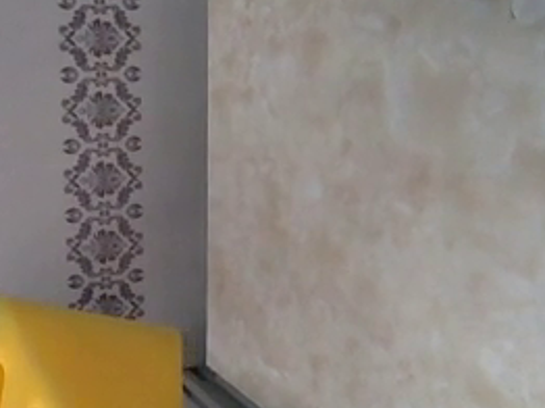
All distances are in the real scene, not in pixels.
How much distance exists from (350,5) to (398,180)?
106 millimetres

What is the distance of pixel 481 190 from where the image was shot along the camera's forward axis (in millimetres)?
397

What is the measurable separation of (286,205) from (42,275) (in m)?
0.251

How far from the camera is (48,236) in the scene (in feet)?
2.267

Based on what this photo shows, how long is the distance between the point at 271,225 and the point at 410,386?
175mm

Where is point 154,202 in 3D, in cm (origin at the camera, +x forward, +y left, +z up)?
(73.2, 10.6, 0.1)

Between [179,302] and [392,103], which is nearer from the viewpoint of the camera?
[392,103]

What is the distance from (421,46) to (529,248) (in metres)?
0.120

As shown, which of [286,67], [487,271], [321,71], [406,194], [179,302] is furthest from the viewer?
[179,302]

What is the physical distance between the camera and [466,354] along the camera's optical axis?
16.18 inches

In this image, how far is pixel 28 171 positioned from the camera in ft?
2.214

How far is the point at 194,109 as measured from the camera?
0.736 meters

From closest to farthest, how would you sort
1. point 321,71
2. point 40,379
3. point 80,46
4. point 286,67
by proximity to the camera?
point 40,379, point 321,71, point 286,67, point 80,46

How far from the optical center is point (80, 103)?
0.688 metres

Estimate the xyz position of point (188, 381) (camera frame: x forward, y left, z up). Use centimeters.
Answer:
(74.3, 7.8, -16.4)

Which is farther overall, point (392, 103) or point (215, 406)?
point (215, 406)

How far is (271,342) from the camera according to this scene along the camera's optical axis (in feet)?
1.954

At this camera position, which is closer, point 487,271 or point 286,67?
point 487,271

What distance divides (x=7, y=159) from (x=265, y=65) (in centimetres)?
23.9

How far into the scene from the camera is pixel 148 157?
723 millimetres

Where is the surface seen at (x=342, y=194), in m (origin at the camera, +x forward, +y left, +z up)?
(0.501, -0.040, 0.005)

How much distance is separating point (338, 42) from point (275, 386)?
24.8cm

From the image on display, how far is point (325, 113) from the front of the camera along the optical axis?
51.3 cm
